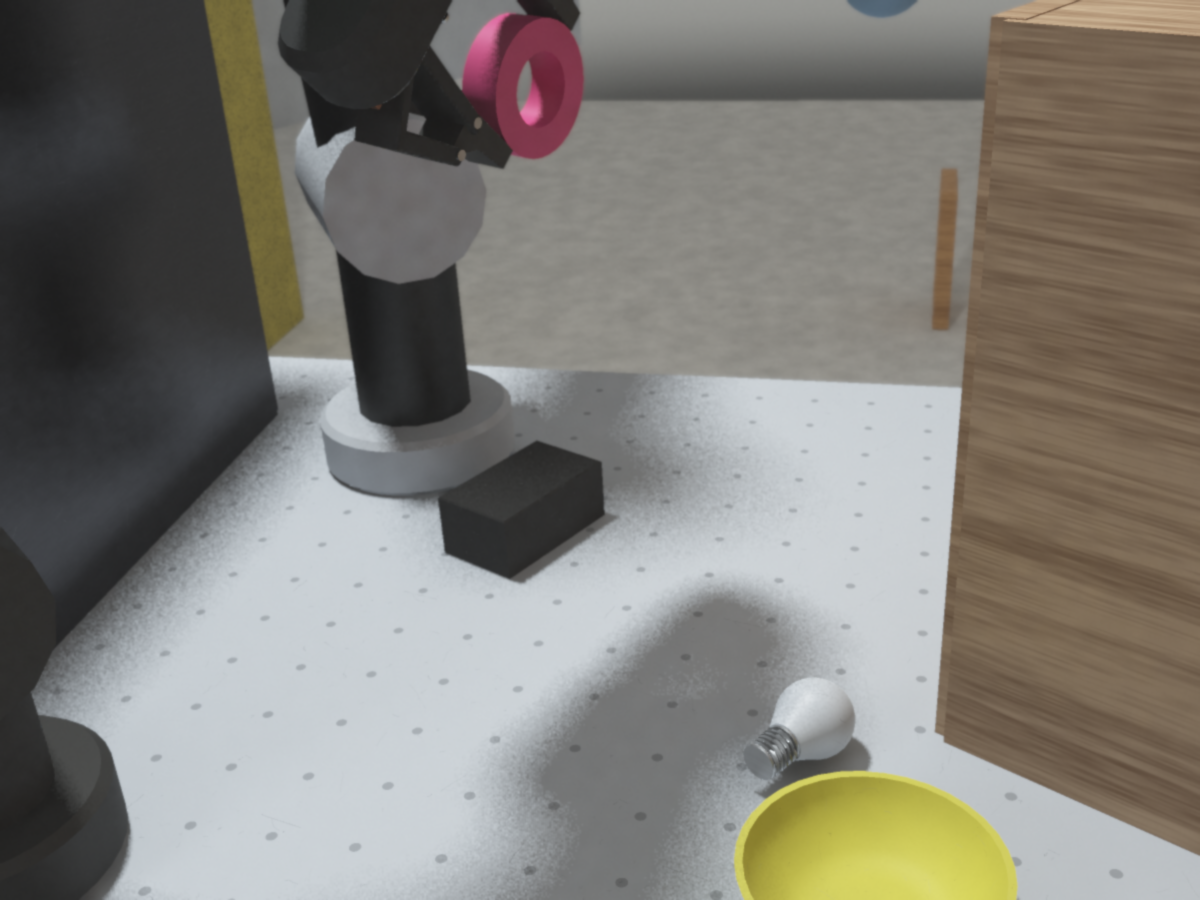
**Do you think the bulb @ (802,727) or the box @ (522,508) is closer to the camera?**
the bulb

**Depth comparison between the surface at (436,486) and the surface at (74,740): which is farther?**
the surface at (436,486)

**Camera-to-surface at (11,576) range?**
about 454 mm

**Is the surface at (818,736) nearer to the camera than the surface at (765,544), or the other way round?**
the surface at (818,736)

